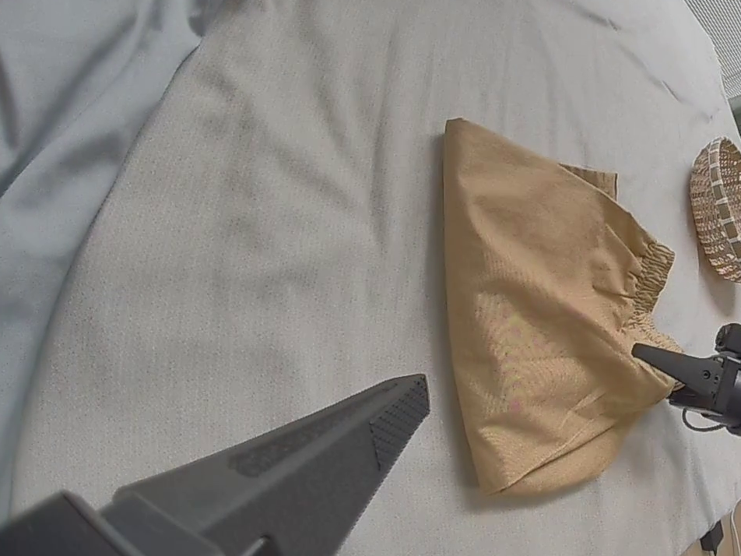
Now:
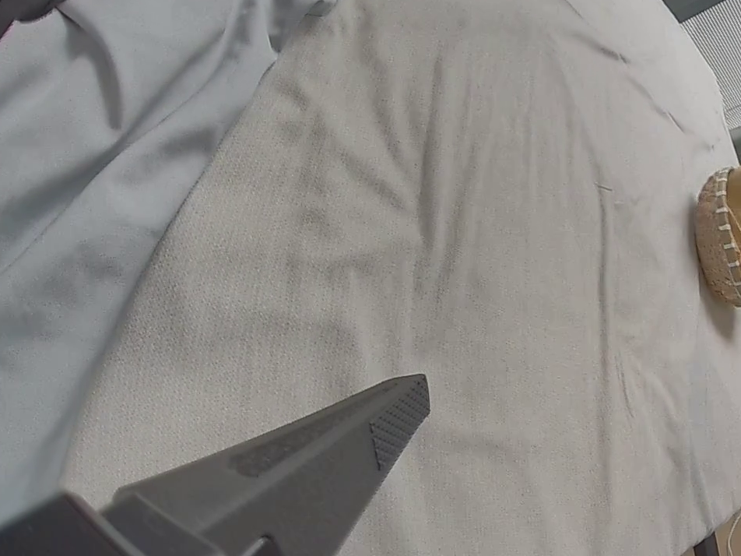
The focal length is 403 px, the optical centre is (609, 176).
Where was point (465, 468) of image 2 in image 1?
[435, 494]
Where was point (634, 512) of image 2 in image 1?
[629, 518]
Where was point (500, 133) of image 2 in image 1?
[469, 111]
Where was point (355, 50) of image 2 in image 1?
[293, 26]
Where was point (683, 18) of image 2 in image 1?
out of view
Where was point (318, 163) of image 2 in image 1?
[247, 160]
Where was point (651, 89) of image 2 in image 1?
[643, 58]
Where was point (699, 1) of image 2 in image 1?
out of view
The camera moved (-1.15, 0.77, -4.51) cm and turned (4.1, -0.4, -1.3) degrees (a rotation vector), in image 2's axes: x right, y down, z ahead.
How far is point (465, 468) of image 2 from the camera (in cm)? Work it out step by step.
Same point in image 1: (435, 494)
Lens distortion: too large to triangulate
Depth ≈ 22.0 cm
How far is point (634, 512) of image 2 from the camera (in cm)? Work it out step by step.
Same point in image 1: (629, 518)
Lens distortion: too large to triangulate
Depth ≈ 32.3 cm
